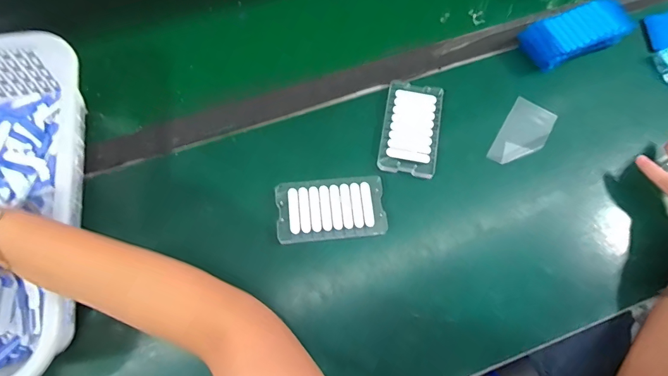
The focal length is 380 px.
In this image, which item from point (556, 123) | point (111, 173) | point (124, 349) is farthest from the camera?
point (556, 123)

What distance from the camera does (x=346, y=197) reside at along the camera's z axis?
0.440 m

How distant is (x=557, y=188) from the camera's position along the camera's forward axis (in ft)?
1.525

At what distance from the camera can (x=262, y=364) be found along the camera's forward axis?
289mm

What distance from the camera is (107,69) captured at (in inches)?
20.02

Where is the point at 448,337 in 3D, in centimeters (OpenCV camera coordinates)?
(12.5, 16.3, 41.9)

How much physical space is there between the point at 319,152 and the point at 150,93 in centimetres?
23.4

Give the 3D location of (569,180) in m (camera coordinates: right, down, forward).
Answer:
(0.286, -0.010, 0.467)

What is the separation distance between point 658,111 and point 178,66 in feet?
2.089

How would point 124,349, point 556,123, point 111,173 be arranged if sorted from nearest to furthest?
1. point 124,349
2. point 111,173
3. point 556,123

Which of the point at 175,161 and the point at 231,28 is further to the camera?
the point at 231,28

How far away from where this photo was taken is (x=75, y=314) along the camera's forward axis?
1.275 feet

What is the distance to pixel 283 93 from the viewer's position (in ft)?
1.652

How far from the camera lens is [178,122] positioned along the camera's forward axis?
1.568 ft

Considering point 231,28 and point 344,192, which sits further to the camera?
point 231,28

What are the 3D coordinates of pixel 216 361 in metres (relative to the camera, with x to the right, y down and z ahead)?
(-0.090, 0.132, 0.291)

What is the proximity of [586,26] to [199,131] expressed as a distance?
51.2 centimetres

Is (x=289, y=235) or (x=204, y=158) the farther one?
(x=204, y=158)

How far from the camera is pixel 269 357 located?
293 mm

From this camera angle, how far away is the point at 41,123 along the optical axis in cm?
45.0

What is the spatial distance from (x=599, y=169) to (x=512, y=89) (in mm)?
148

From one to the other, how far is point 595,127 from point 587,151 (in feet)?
0.138

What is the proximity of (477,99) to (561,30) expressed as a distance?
137 millimetres
